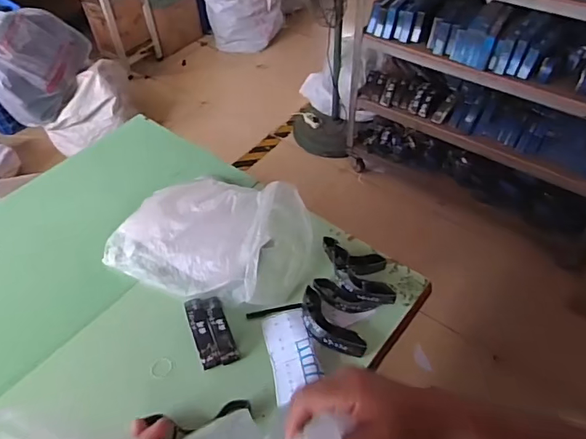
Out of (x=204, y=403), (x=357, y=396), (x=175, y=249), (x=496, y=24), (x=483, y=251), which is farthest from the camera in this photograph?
(x=483, y=251)

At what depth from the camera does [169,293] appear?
103.3 cm

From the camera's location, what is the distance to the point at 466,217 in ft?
6.970

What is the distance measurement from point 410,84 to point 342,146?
21.25 inches

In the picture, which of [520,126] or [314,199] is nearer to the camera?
[520,126]

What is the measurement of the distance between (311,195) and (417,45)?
104.4 cm

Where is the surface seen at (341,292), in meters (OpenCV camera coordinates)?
(0.105, 0.157, 1.000)

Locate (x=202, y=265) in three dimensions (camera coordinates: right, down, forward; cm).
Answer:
(-20.2, 10.2, 103.2)

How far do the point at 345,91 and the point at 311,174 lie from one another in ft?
1.537

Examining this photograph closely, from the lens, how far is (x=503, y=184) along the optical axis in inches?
73.47

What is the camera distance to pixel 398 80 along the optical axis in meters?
2.000

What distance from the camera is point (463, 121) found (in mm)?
1845

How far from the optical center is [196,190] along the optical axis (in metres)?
1.142

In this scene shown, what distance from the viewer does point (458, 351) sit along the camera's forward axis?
1741 mm

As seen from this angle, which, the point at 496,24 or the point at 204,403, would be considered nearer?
the point at 204,403

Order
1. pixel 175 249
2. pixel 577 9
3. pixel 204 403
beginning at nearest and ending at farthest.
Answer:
1. pixel 204 403
2. pixel 175 249
3. pixel 577 9

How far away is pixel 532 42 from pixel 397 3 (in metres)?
0.515

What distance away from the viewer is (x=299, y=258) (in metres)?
1.102

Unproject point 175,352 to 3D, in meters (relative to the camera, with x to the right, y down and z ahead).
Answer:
(-0.237, 0.270, 0.939)

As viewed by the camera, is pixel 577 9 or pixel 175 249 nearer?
pixel 175 249

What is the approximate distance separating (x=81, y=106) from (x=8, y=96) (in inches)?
12.56

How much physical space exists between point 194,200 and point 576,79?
4.156ft

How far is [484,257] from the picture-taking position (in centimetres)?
214.2
